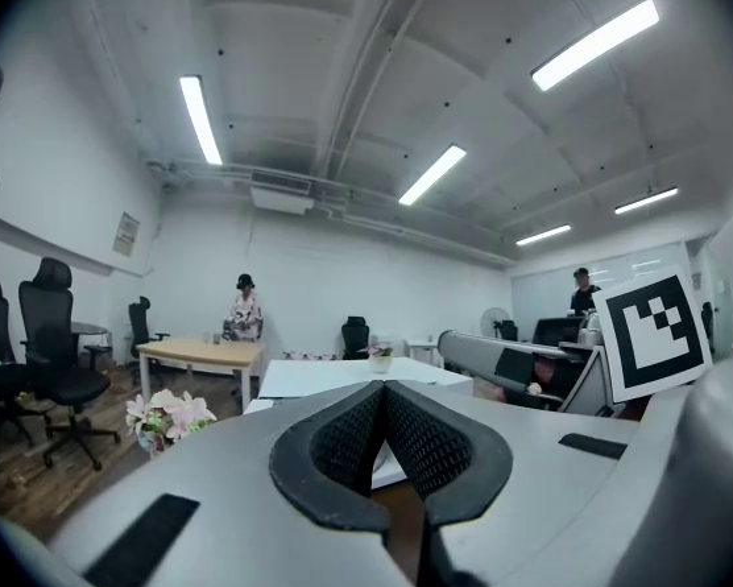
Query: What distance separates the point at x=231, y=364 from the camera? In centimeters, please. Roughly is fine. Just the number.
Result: 138
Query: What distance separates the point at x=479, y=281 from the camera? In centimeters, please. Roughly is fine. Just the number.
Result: 489
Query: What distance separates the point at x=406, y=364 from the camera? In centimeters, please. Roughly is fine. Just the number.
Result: 63
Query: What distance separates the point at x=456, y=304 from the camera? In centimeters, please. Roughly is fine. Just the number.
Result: 457
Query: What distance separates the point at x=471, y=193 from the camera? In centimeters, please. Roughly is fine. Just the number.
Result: 361
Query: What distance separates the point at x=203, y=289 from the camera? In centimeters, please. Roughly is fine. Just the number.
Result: 297
